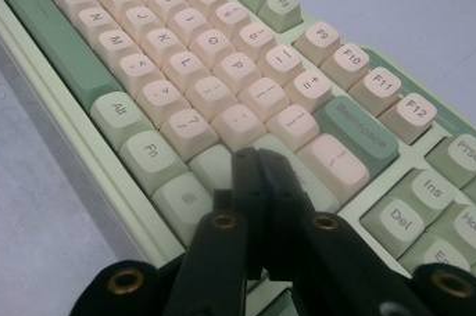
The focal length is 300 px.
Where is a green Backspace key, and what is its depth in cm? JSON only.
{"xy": [357, 135], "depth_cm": 12.4}
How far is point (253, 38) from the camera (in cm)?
14.4
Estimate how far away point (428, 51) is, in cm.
22.4
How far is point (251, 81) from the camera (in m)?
0.14
